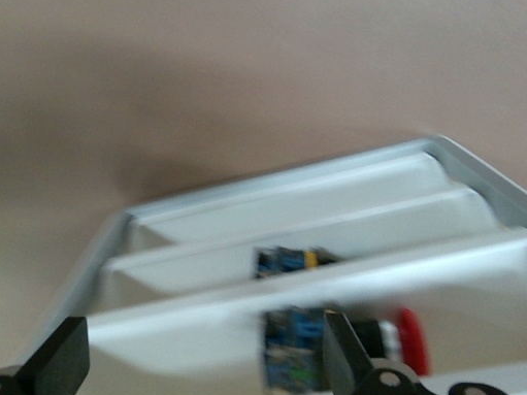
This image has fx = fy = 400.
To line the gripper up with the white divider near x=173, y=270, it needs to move 0.031 m left.
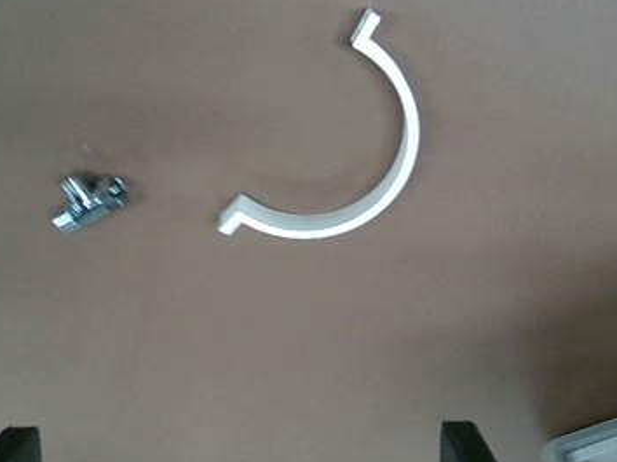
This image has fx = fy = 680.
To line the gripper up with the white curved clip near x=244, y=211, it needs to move 0.022 m left.
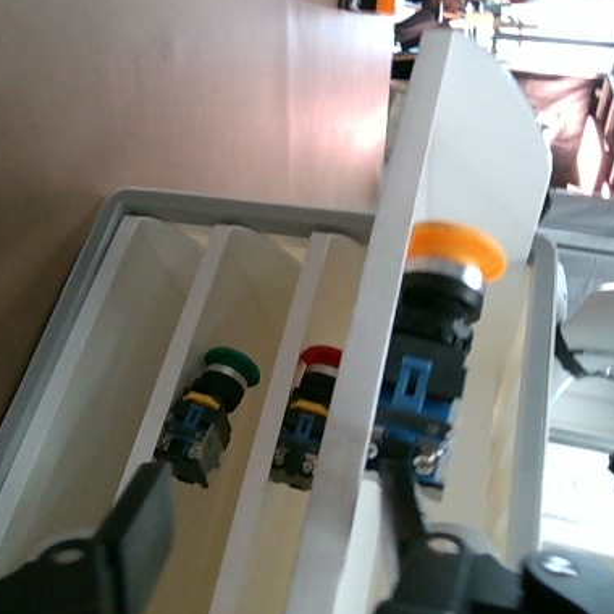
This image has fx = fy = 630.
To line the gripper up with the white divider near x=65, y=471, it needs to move 0.136 m left.
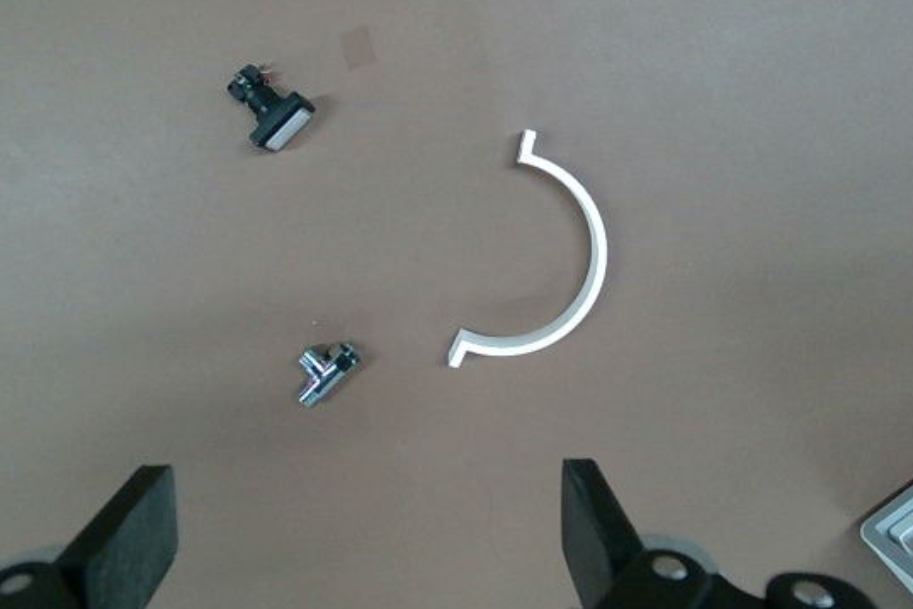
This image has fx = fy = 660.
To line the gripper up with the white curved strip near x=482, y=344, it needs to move 0.064 m right.
